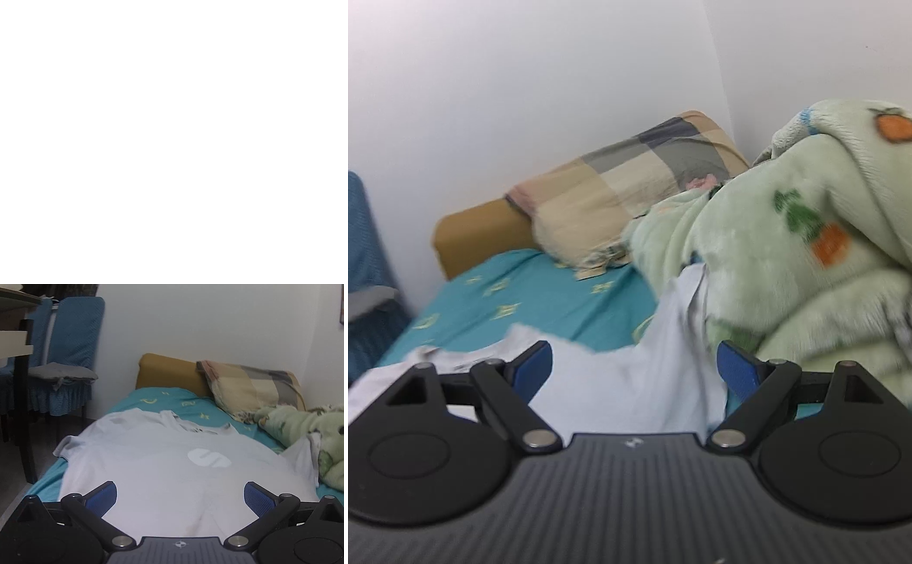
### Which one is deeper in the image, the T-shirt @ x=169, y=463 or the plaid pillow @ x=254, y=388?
The plaid pillow

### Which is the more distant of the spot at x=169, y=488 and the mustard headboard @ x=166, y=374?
The mustard headboard @ x=166, y=374

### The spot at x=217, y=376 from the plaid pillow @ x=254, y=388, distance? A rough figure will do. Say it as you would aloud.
Twenty centimetres

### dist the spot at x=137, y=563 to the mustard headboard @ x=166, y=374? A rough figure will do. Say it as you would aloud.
One hundred eight centimetres

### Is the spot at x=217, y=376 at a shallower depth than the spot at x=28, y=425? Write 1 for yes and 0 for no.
0

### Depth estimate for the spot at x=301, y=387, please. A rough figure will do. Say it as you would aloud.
One hundred twenty-one centimetres

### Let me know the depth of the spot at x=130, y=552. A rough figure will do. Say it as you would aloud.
Five centimetres

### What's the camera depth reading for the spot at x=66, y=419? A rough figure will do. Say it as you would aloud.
One hundred thirty-three centimetres

